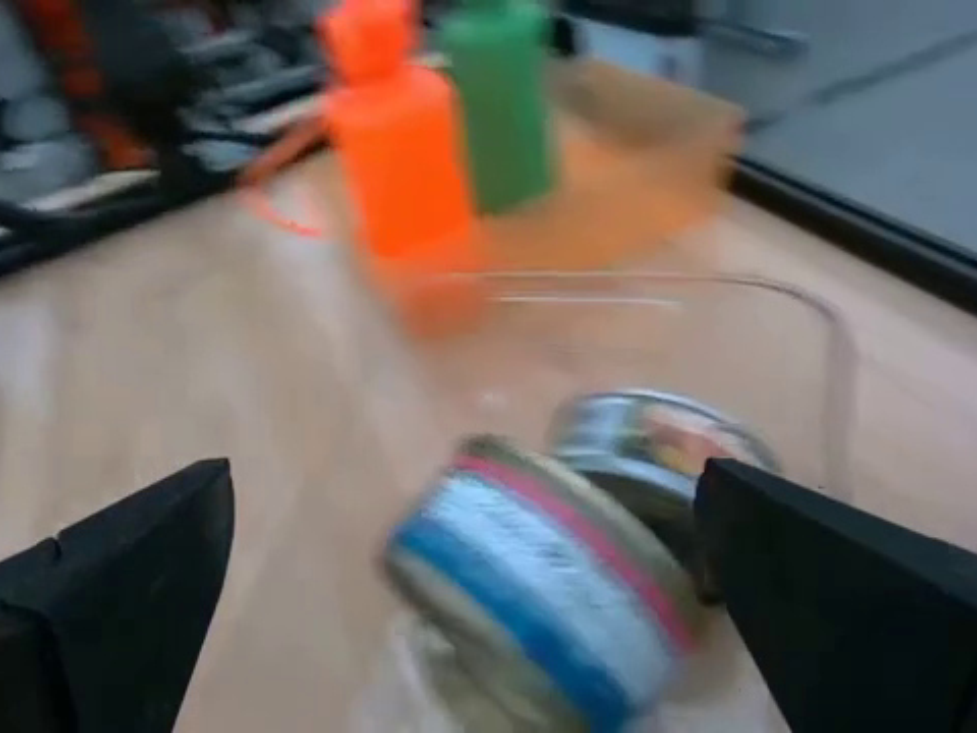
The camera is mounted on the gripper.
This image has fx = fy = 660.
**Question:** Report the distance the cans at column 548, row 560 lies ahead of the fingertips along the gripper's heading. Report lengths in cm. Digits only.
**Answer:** 3.4

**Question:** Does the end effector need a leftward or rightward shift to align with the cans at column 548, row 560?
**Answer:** right

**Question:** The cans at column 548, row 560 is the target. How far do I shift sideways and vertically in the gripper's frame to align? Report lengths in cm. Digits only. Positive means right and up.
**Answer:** 2.4, -4.1

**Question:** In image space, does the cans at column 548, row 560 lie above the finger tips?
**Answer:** no

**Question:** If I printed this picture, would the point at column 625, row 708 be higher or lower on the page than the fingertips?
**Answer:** lower

